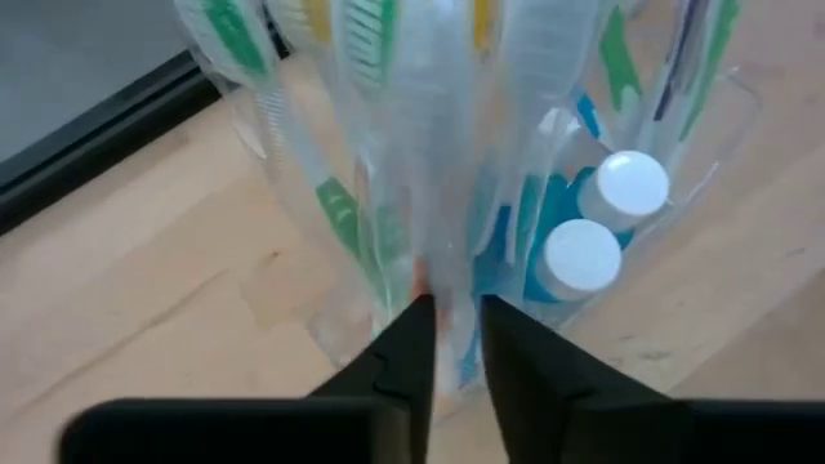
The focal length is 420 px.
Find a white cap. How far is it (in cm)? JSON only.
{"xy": [623, 195], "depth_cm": 12.8}
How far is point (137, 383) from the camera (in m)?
0.228
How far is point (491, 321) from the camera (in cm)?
9.1
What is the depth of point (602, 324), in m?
0.207
